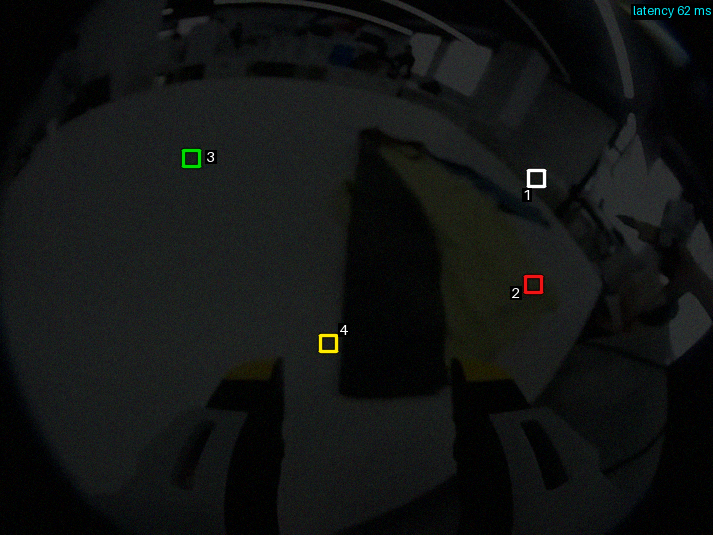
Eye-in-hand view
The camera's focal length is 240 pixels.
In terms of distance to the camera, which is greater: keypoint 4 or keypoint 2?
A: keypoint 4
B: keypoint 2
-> B: keypoint 2
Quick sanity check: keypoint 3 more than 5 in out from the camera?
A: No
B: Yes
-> B: Yes
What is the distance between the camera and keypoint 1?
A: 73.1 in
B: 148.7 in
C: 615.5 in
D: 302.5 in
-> B: 148.7 in
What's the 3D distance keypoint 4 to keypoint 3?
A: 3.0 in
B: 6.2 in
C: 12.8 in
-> C: 12.8 in
